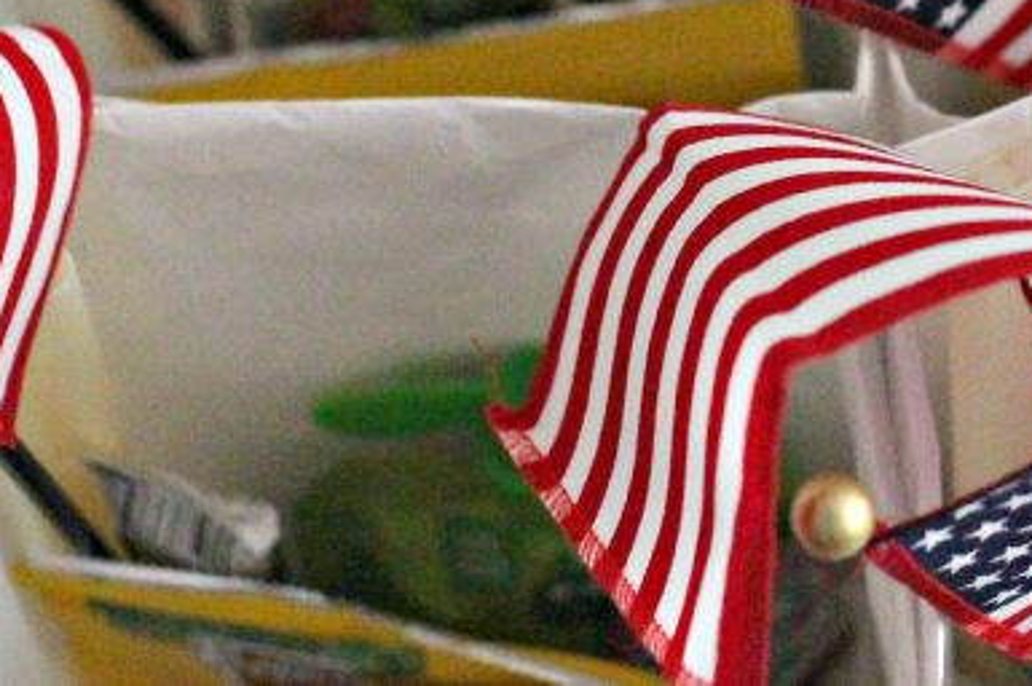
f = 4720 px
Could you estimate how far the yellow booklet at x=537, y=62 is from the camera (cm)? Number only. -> 64.0
